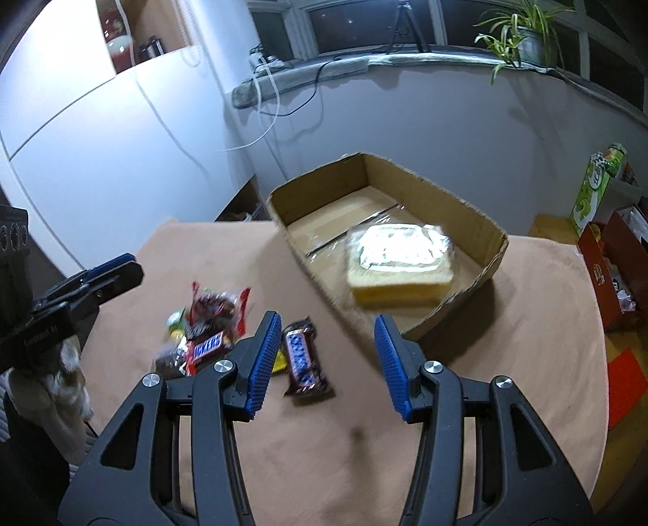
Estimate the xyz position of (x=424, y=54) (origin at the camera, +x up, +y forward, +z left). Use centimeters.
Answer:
(46.2, 40.1, -22.6)

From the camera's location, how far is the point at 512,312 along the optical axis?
20.1 cm

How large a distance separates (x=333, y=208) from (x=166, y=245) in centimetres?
34.3

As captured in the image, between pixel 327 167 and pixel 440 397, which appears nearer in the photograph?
pixel 440 397

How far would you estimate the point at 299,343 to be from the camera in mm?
226

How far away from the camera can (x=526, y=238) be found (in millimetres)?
249

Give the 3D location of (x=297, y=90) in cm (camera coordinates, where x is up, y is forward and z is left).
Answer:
(44.6, 56.7, 7.8)

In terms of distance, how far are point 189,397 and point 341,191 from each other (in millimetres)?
357

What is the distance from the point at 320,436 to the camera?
174mm

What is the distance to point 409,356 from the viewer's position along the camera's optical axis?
0.08 meters

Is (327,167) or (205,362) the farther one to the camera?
(327,167)

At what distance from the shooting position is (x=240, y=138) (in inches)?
29.02

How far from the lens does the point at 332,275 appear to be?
0.29m

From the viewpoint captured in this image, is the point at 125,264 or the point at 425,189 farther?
the point at 425,189

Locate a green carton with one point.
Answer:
(595,189)

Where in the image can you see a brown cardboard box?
(445, 189)

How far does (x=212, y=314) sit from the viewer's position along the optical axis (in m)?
0.25

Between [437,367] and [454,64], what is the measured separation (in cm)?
62.1

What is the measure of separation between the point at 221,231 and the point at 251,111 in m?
0.47
